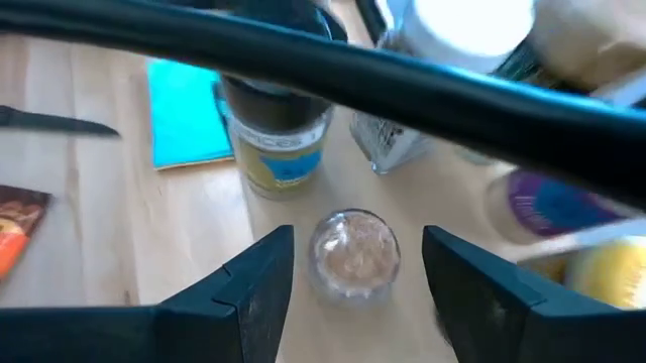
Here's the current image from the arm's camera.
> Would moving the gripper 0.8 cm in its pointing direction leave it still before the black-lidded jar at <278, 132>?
Yes.
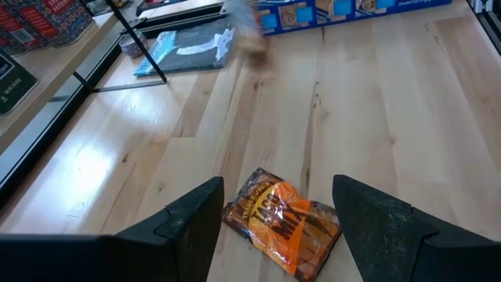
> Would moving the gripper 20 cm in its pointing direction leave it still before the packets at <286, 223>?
No.
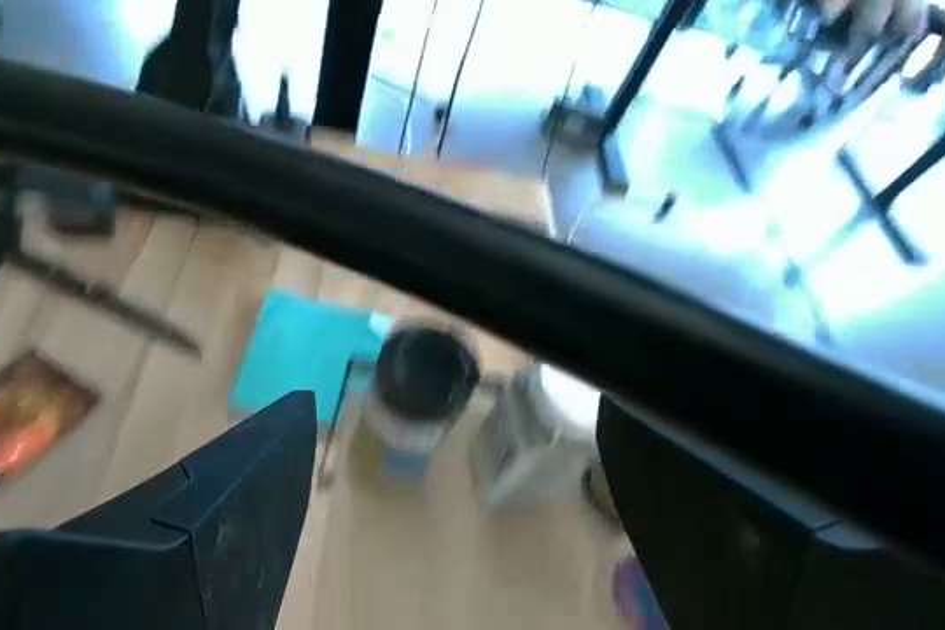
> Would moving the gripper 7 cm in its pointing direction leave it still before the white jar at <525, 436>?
Yes.
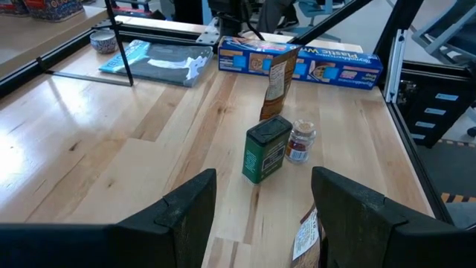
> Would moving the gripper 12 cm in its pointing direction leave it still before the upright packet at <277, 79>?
Yes.
